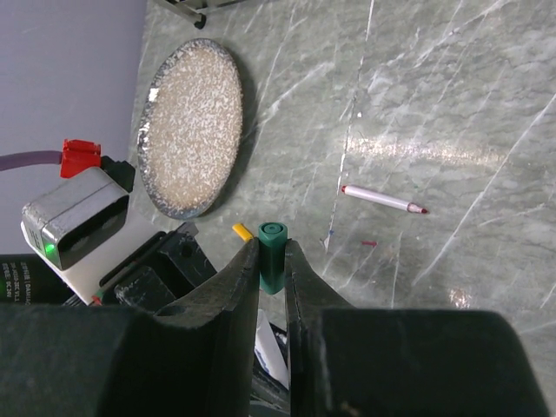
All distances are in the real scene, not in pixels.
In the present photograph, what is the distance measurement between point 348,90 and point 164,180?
35.1cm

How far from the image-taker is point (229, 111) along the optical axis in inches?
18.47

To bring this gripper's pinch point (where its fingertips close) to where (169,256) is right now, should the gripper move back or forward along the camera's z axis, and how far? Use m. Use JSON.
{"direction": "forward", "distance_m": 0.050}

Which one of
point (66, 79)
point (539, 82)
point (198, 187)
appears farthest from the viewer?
point (66, 79)

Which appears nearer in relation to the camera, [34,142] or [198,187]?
[198,187]

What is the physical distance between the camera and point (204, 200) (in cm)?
49.3

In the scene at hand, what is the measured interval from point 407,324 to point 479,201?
283mm

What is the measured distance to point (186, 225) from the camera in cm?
23.3

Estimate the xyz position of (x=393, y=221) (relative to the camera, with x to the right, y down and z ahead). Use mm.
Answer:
(103, 13, 322)

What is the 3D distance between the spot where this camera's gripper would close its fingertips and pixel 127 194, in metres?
0.084

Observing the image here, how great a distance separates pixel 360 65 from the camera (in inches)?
13.81

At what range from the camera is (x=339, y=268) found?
0.359 metres

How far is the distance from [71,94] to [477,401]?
756 mm

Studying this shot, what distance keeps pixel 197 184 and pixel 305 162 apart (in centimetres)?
19.5

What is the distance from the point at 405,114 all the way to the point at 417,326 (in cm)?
31.8

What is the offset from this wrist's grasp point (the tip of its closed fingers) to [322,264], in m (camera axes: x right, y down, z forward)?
(0.047, 0.044, 0.223)

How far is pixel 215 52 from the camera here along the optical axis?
483mm

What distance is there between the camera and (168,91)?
574 mm

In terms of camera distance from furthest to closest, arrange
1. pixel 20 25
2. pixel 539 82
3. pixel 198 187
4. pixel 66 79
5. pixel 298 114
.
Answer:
pixel 66 79
pixel 20 25
pixel 198 187
pixel 298 114
pixel 539 82

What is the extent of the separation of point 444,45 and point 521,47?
6.0cm

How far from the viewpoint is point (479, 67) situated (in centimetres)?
27.9

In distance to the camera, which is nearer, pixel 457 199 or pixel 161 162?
pixel 457 199

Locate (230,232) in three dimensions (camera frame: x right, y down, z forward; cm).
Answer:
(-7.5, 3.5, 47.3)

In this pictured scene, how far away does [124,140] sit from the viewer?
70.6 centimetres

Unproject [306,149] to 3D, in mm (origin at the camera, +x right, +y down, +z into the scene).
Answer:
(25, -65, 393)

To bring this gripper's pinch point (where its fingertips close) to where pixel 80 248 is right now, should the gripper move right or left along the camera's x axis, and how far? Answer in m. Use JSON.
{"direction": "left", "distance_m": 0.100}
